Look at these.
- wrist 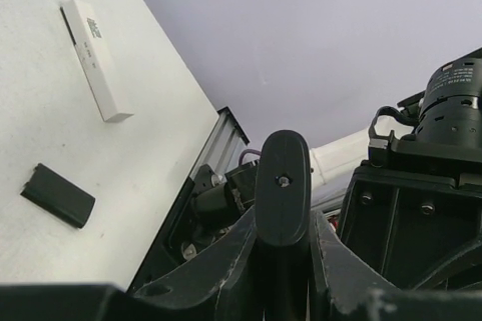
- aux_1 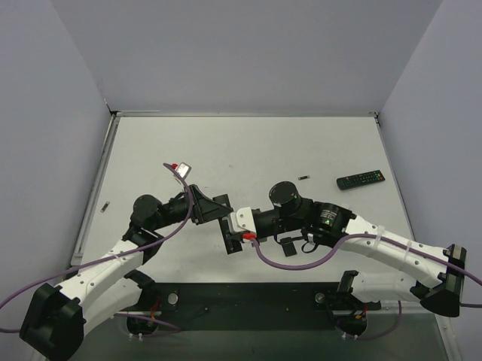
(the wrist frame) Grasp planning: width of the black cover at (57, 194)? Something like 3.6cm.
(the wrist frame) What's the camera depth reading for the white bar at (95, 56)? 46.5cm or so.
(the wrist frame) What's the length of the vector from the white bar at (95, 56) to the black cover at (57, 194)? It's about 18.8cm.
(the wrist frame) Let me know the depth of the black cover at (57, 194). Estimated at 36.4cm.
